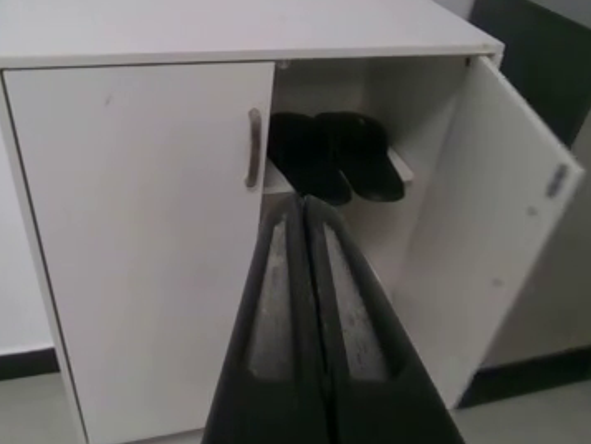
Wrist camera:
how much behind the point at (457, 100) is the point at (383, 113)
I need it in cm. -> 15.8 centimeters.
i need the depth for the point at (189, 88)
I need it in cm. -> 45.1 centimeters.
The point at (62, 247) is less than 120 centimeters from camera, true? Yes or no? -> Yes.
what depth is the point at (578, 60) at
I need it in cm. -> 62.9 centimeters.
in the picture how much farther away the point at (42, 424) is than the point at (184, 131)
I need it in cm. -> 39.5 centimeters.
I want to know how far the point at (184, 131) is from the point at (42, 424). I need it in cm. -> 65.9 centimeters.
